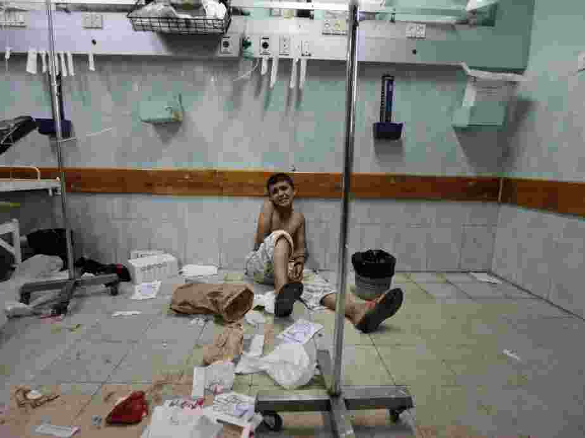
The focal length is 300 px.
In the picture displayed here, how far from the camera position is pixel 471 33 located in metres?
2.40

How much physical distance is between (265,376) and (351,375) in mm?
375

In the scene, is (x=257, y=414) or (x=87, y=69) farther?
(x=87, y=69)

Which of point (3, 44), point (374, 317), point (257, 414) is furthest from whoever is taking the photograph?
point (3, 44)

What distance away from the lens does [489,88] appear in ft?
7.64

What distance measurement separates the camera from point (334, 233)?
2592 mm

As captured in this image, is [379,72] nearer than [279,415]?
No

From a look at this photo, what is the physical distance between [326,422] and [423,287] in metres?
1.56

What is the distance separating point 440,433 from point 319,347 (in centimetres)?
59

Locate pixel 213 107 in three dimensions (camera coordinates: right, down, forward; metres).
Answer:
(-0.64, -0.90, 2.42)

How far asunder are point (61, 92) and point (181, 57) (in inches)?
39.2

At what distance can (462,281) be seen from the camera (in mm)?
2493

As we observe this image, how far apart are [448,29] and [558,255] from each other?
184cm

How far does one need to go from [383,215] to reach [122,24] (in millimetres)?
2525

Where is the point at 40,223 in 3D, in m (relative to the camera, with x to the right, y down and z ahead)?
(-2.16, 0.04, 2.52)

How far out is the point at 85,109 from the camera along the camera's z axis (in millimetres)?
2385

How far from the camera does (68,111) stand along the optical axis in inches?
93.6

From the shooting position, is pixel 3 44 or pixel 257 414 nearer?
pixel 257 414

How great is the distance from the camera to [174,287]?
7.20 ft

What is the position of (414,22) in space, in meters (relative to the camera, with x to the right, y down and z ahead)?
(0.93, -1.51, 2.34)

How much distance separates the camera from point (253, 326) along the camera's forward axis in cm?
167

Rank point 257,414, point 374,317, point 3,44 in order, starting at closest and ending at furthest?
point 257,414 < point 374,317 < point 3,44

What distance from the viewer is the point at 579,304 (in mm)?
1927
